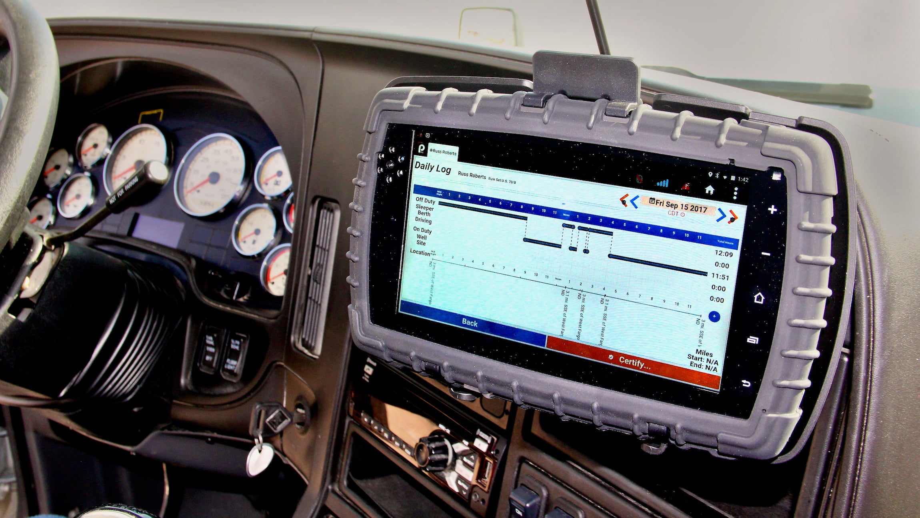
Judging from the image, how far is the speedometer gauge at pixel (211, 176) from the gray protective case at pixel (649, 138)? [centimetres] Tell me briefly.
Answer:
Approximately 56.2 cm.
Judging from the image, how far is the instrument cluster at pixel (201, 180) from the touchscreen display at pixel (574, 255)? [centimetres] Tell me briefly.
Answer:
Approximately 54.7 cm.
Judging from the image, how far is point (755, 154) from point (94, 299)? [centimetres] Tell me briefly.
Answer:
Approximately 53.4 cm.
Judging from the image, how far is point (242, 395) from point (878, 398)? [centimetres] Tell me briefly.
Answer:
Approximately 50.6 cm.
